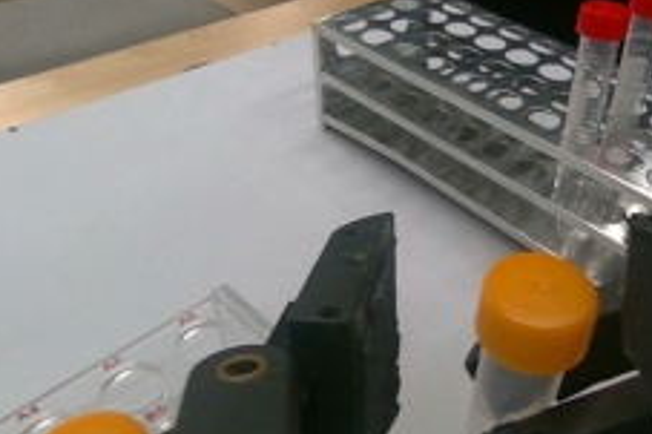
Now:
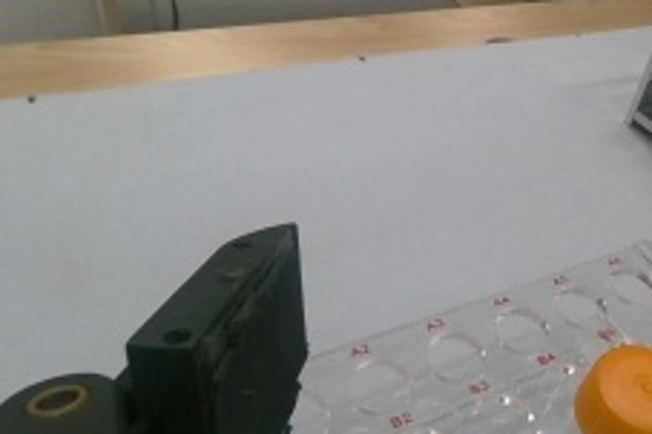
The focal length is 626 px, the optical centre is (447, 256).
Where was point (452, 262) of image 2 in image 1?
[105, 341]
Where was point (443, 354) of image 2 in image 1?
out of view
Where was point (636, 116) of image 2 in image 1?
[325, 119]
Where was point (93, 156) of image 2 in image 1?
out of view
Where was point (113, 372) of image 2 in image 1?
out of view
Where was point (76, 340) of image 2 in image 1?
out of view
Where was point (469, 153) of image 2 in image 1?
[136, 207]
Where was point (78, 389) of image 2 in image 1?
on the gripper
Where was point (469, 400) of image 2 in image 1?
out of view
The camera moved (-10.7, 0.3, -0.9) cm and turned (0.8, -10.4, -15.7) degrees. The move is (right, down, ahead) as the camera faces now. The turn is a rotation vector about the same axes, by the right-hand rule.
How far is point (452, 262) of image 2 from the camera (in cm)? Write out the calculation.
In image 1: (105, 341)
Lens distortion: small
Without the rotation = (105, 341) rotated by (-0.8, 10.4, 15.7) degrees = (229, 269)
Disparity in x = 229 − 452 = -223 px
Pixels from centre = 229 − 447 = -218 px
Depth = (focal length × move right − pixels from centre × move ahead) / disparity = (626 × (-10.7) − (-218) × (-0.9)) / (-223) = (-6698.2 − 196.2) / (-223) = -6894.4 / (-223) = 30.9 cm
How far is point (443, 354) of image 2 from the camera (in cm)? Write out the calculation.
In image 1: out of view, so can't triangulate
Depth ≈ 17.9 cm
